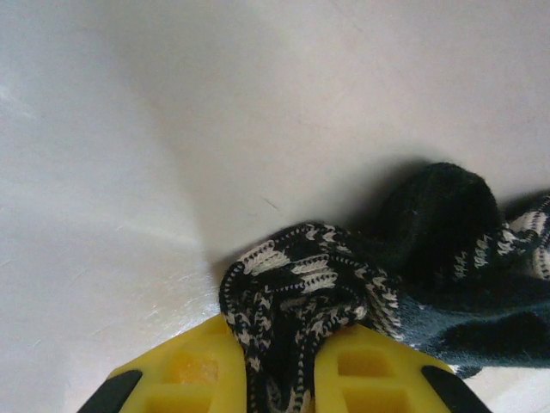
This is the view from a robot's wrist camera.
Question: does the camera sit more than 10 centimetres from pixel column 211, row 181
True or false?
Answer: False

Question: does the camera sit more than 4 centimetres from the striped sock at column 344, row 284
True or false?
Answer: True

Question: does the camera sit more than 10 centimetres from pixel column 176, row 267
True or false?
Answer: False

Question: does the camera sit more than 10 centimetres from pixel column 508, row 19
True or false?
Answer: False

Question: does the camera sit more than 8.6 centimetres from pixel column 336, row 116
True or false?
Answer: False

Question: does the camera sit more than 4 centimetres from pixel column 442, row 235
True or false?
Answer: True

